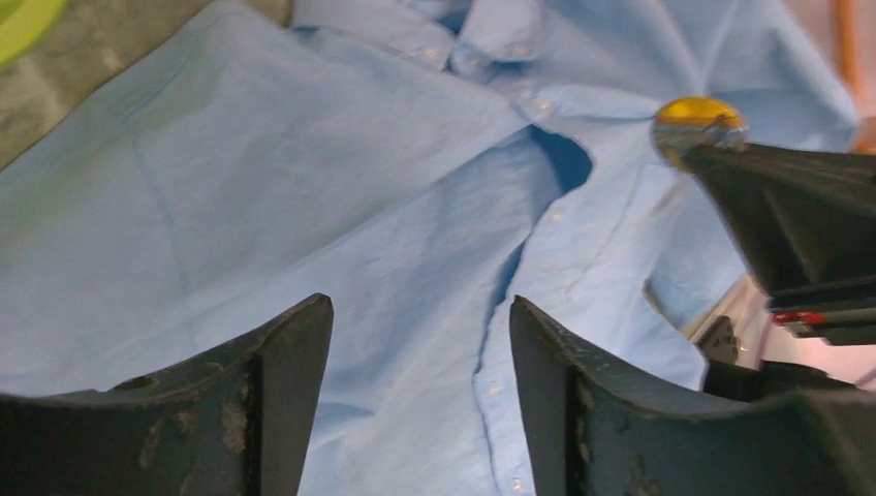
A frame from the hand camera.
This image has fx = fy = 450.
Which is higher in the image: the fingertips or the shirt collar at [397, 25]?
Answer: In the image, the shirt collar at [397, 25] appears higher than the fingertips.
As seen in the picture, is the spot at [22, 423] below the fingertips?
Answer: Yes.
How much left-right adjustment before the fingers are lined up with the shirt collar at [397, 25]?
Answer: Best guess: 0.020 metres to the left.
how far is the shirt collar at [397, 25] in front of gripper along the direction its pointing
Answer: It's 0.192 metres.
